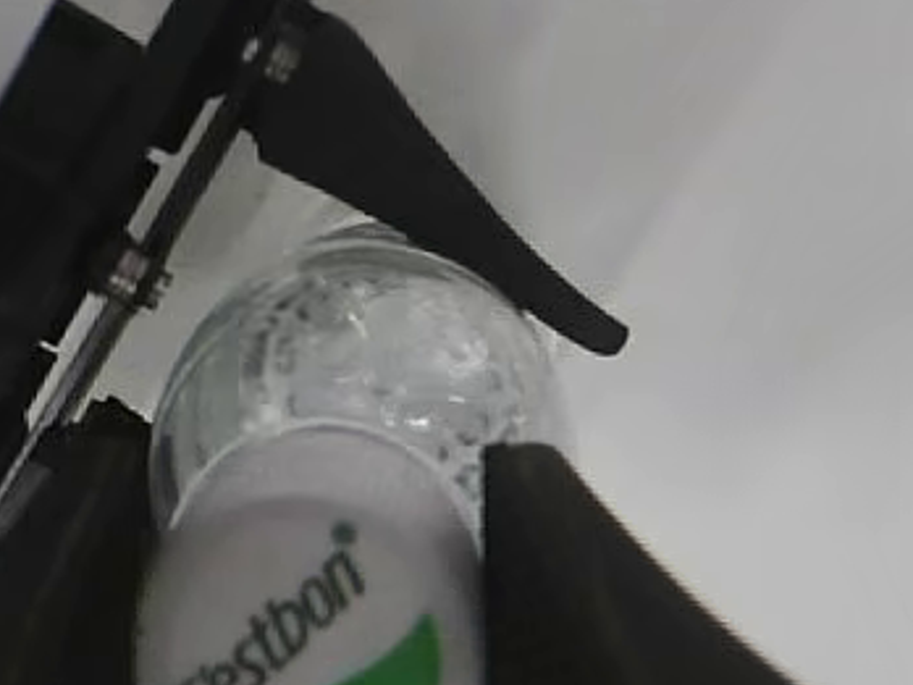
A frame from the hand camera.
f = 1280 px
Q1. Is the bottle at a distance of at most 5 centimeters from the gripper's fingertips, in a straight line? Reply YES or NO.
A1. YES.

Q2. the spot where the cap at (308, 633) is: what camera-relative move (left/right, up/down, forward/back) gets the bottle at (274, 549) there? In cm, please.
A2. 0.3 to the right, then 0.6 down, then 0.1 forward

